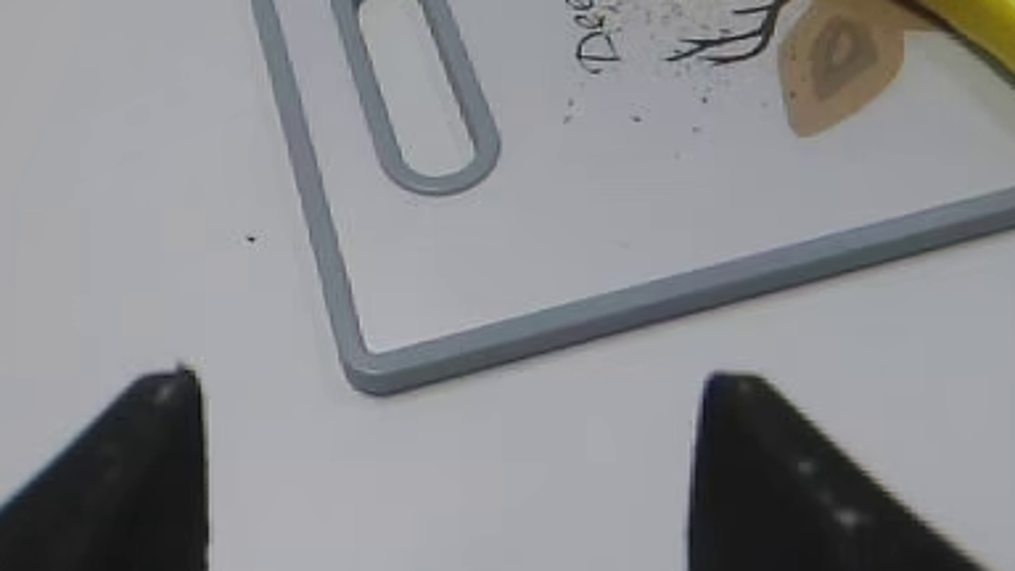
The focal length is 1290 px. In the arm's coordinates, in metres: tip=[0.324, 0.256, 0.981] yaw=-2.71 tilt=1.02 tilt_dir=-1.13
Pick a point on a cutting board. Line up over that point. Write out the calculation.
Cutting board: at (709, 133)
Spot straight below the gripper: below the picture
Error right in the picture: about 0.085 m
Error up in the picture: about 0.210 m
Picture right, in the arm's axes = (cos(yaw), sin(yaw)) = (cos(-2.71), sin(-2.71)) = (-0.908, -0.418)
Picture up, in the arm's axes = (-sin(yaw), cos(yaw)) = (0.418, -0.908)
Move = error right * picture right + error up * picture up = 0.085 * (-0.908, -0.418) + 0.210 * (0.418, -0.908) = (0.011, -0.226) m
Goal = tip + move = (0.324, 0.256) + (0.011, -0.226) = (0.335, 0.030) m
Length of the move = sqrt(0.011^2 + (-0.226)^2) = 0.226 m
Lined up to begin with (within 0.02 m)? 0.226 >= 0.02, so no
